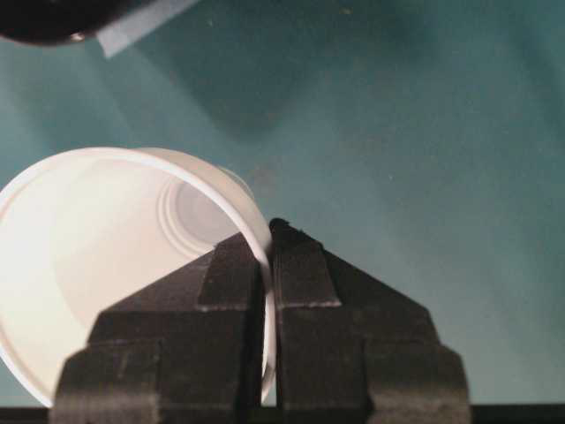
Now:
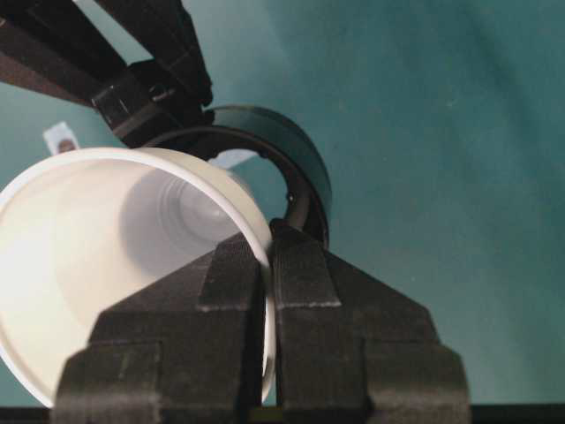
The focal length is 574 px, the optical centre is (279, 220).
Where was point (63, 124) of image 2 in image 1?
out of view
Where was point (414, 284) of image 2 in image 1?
[395, 187]
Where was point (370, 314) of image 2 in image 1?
on the gripper
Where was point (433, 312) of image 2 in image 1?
[420, 221]
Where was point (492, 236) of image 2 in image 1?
[495, 116]
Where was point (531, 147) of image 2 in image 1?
out of view
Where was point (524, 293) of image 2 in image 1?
[539, 190]
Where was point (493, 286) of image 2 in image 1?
[498, 183]
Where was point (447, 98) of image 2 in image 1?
out of view
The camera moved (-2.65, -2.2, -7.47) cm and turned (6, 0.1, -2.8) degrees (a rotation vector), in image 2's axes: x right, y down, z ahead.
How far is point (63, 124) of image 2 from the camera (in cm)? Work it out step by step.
Same point in image 1: out of view, so can't triangulate
Depth: about 33.7 cm
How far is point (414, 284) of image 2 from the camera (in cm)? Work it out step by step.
Same point in image 1: (395, 187)
Lens distortion: small
Without the rotation = (395, 187) rotated by (-6, -0.1, 2.8) degrees = (394, 253)
Parallax in y = 253 - 284 = -31 px
Pixels from centre = 253 - 220 = 33 px
Depth = (focal length * move down - pixels from centre * move ahead) / parallax = (574 * (-2.2) - 33 * (-7.47)) / (-31) = (-1262.8 - (-246.51)) / (-31) = -1016.29 / (-31) = 32.8 cm
